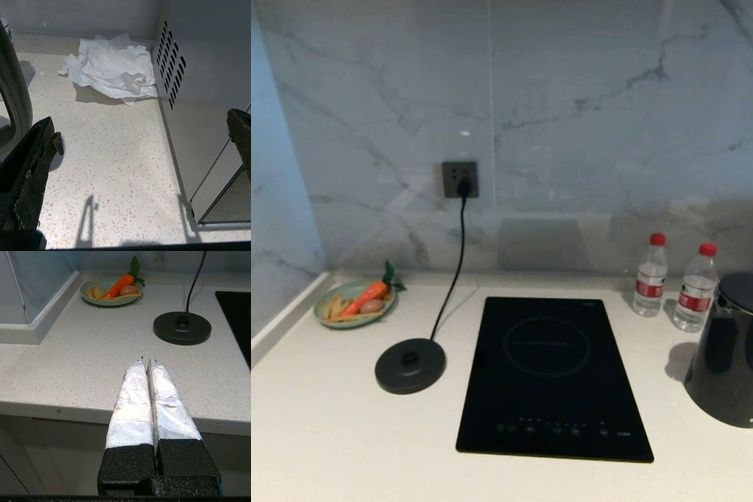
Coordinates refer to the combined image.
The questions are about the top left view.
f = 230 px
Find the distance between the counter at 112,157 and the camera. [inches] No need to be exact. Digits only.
13
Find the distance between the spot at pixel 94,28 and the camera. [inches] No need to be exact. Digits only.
19
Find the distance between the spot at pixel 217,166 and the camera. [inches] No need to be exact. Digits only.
7
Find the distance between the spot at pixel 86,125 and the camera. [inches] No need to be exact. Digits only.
14
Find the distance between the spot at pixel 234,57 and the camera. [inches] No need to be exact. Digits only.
7
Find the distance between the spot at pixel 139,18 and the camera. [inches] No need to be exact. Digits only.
18
